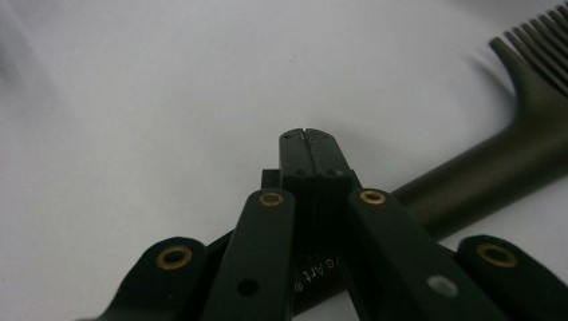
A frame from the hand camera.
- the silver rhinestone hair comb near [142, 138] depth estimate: Not in frame.
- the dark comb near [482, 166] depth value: 0.087 metres.
